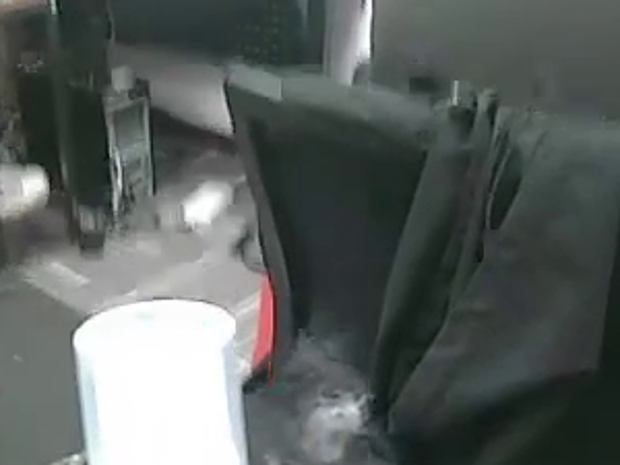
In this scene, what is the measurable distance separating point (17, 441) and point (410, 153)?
1.039ft

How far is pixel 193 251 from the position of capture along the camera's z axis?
227.9 centimetres

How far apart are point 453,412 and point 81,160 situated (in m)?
1.859

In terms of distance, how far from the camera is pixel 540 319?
0.619m

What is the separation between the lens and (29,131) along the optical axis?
2.395 metres

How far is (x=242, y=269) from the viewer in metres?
2.200

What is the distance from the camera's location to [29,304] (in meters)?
0.712

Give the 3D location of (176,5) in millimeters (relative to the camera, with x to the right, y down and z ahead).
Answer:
(-341, -576, 2427)

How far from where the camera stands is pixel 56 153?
7.773 feet

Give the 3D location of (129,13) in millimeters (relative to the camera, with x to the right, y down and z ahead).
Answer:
(-466, -562, 2442)

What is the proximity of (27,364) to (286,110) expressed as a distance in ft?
0.845

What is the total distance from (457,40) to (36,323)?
396 millimetres

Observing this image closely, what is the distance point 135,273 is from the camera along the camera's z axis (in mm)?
2173

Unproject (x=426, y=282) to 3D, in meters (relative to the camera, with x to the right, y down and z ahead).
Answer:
(0.082, 0.035, 0.672)

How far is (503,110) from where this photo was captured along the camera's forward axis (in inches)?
24.41

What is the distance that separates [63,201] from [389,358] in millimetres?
1825

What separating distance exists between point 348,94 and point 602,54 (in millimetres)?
188

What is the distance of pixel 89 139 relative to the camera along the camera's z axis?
236.1 centimetres
